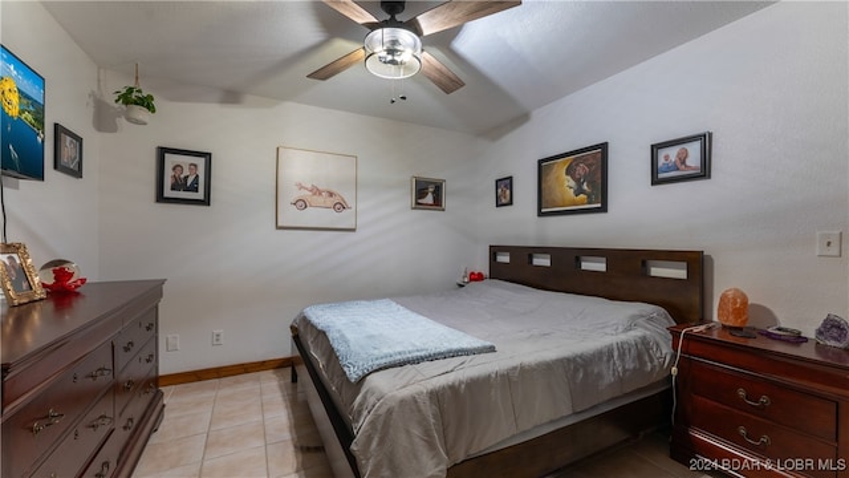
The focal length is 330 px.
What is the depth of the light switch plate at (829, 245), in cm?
164.8
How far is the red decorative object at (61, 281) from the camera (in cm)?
154.1
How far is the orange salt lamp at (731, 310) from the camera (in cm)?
178.8
